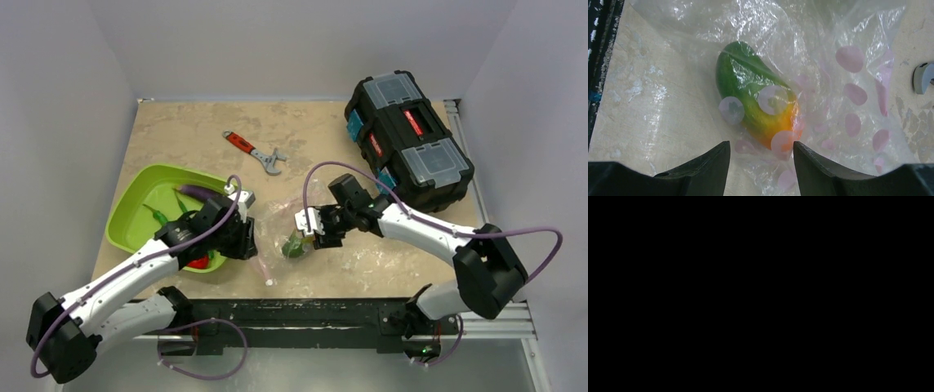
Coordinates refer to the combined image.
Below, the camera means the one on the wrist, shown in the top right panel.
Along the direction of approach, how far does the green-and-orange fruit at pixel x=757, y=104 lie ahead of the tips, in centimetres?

2.7 centimetres

